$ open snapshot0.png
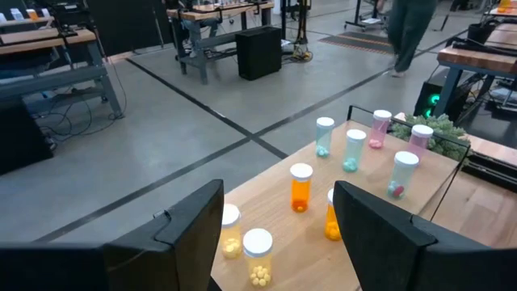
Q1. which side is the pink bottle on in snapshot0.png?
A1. right

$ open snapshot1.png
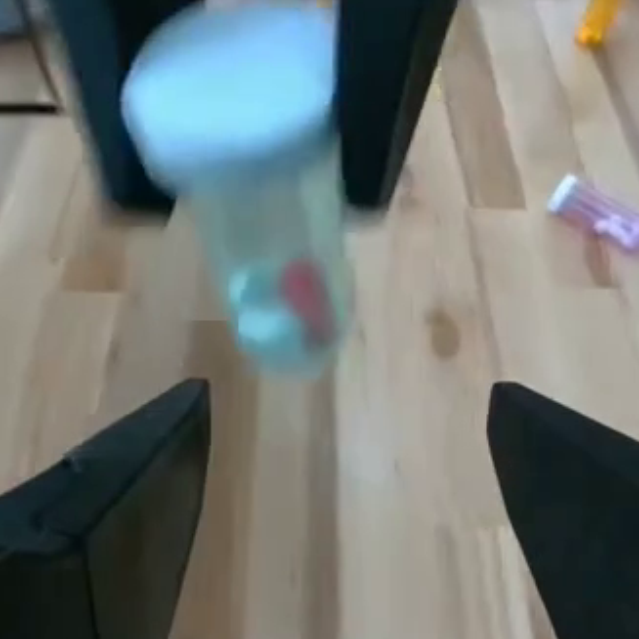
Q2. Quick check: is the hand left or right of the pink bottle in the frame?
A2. left

